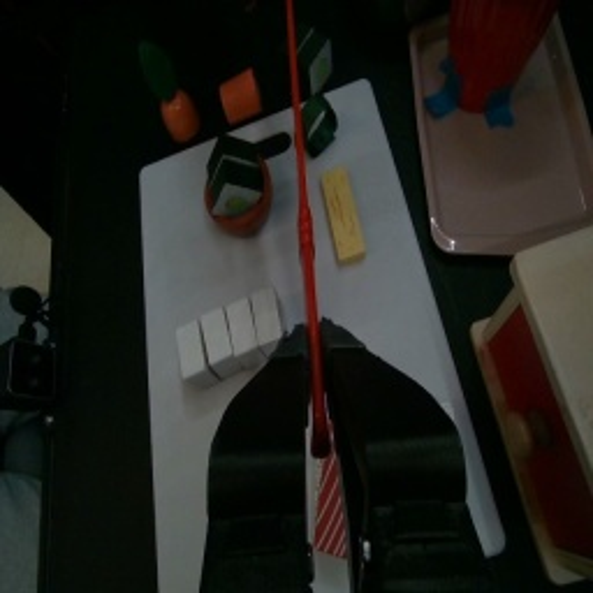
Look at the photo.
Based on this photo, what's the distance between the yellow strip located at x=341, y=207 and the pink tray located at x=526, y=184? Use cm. About 17.2 cm, straight-line.
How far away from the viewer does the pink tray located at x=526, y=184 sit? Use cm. Roughly 33.5 cm from the viewpoint.
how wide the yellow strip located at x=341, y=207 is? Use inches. I'd estimate 0.9 in.
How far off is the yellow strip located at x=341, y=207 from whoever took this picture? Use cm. Roughly 35.3 cm from the viewpoint.
